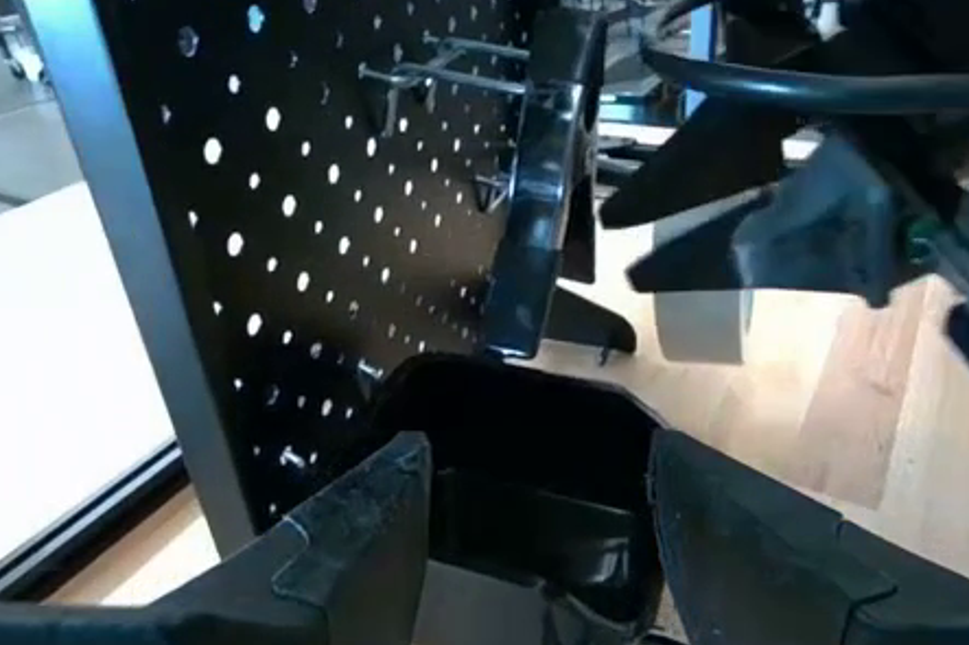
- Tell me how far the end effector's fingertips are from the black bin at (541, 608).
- My estimate: 91 millimeters.
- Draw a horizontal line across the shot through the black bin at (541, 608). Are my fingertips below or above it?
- The fingertips appear above the black bin at (541, 608) in the shot.
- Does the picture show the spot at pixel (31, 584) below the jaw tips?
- Yes.
